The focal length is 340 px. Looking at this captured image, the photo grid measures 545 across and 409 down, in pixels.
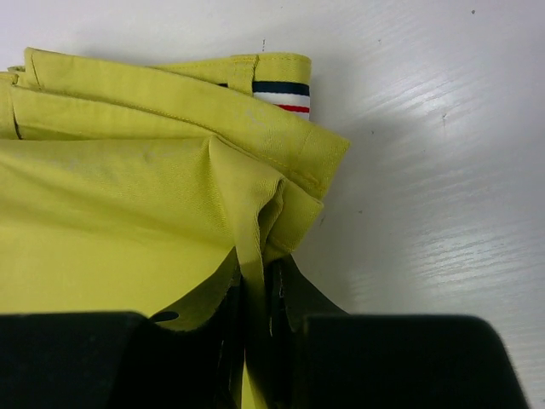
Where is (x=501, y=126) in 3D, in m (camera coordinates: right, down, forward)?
(0.099, -0.035, 0.146)

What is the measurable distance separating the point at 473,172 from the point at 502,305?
0.211 ft

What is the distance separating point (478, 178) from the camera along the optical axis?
15.2 cm

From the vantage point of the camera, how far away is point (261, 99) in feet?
0.49

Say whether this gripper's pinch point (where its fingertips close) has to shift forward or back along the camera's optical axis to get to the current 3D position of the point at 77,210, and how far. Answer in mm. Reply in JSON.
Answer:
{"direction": "forward", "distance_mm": 37}

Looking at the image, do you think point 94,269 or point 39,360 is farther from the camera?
point 94,269

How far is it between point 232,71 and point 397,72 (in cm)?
7.6

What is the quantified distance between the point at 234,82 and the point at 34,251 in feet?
0.56

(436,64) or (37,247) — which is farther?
(37,247)

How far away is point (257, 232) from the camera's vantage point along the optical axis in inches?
4.88

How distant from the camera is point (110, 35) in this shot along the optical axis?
205 mm

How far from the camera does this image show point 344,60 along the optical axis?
0.16 m

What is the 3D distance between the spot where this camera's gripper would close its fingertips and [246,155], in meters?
0.04

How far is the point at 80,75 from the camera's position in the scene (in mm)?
177

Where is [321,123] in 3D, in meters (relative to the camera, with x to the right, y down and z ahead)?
(0.024, -0.043, 0.172)

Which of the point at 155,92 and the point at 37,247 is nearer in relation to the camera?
the point at 155,92

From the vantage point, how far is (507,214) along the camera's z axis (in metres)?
0.15

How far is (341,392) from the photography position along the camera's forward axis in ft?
0.10

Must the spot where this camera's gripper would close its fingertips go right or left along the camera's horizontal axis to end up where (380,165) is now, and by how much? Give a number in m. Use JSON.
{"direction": "right", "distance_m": 0.057}

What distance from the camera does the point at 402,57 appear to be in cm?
15.4

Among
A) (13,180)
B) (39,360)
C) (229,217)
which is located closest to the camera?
(39,360)

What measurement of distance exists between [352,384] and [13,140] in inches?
8.96

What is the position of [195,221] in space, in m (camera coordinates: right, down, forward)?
(-0.036, 0.007, 0.155)

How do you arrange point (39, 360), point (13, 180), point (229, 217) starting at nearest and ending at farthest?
point (39, 360)
point (229, 217)
point (13, 180)

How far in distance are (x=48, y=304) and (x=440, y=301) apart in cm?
23.4

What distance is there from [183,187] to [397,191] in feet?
0.34

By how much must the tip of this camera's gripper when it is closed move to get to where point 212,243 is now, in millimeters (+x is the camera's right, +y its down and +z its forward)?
(-25, -2, 14)
